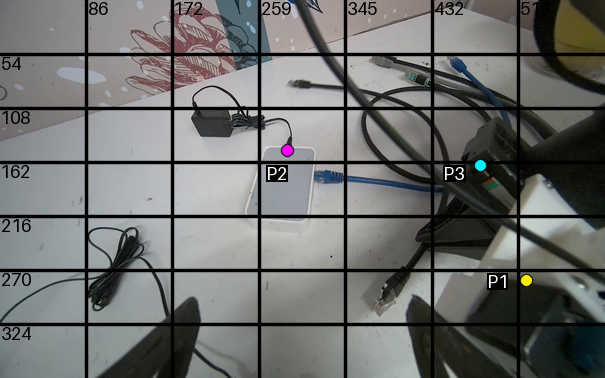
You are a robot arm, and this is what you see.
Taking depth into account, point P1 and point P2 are 233 mm apart.
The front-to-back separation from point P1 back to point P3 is 40 mm.
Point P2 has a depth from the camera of 277 mm.
